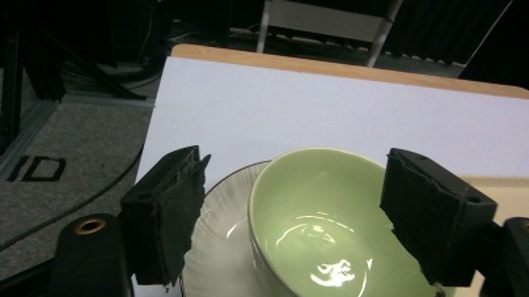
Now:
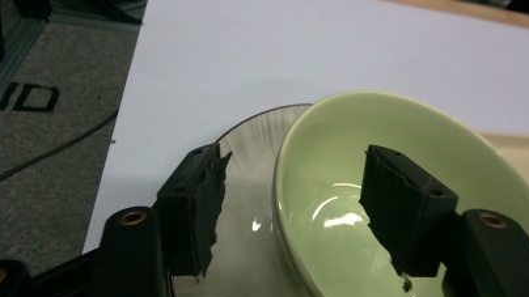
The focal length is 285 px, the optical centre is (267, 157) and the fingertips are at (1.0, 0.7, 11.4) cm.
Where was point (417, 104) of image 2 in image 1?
[359, 158]
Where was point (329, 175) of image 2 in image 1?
[296, 209]
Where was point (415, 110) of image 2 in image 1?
[358, 162]
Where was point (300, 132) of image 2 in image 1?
[274, 167]
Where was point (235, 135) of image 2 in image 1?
[225, 184]
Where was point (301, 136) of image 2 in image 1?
[275, 170]
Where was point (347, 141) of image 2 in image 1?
[313, 179]
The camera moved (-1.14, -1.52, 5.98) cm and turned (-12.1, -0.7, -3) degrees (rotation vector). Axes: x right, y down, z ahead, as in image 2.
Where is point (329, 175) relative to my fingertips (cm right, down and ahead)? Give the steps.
Same point in image 1: (296, 209)
Lens distortion: small
Corrected for the turn = (296, 209) rotated by (12.1, 0.7, 3) degrees = (298, 150)
Parallax in x = 298 - 329 = -31 px
Pixels from centre = 298 - 267 = 31 px
Depth = (focal length × move right - pixels from centre × move ahead) / parallax = (285 × (-1.14) - 31 × 5.98) / (-31) = (-324.9 - 185.38) / (-31) = -510.28 / (-31) = 16.5 cm
Right of the camera = (x - centre x) × depth / focal length = (329 - 267) × 16.5 / 285 = 3.6 cm
Down from the camera = (y - centre y) × depth / focal length = (175 - 157) × 16.5 / 285 = 1.0 cm
From the fingertips = (right, down, depth) - fingertips = (3.6, 1.0, 16.5) - (1.0, 0.7, 11.4) = (2.6, 0.3, 5.1) cm
Between the fingers? no
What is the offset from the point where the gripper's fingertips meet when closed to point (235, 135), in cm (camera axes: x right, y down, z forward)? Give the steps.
Same point in image 1: (225, 184)
Lens distortion: small
Corrected for the turn = (225, 184) rotated by (12.1, 0.7, 3) degrees = (229, 121)
Parallax in y = 121 - 135 = -14 px
Pixels from centre = 121 - 157 = -36 px
Depth = (focal length × move down - pixels from centre × move ahead) / parallax = (285 × (-1.52) - (-36) × 5.98) / (-14) = (-433.2 - (-215.28)) / (-14) = -217.92 / (-14) = 15.6 cm
Right of the camera = (x - centre x) × depth / focal length = (235 - 267) × 15.6 / 285 = -1.8 cm
Down from the camera = (y - centre y) × depth / focal length = (135 - 157) × 15.6 / 285 = -1.2 cm
From the fingertips = (right, down, depth) - fingertips = (-1.8, -1.2, 15.6) - (1.0, 0.7, 11.4) = (-2.8, -1.9, 4.2) cm
Between the fingers? no
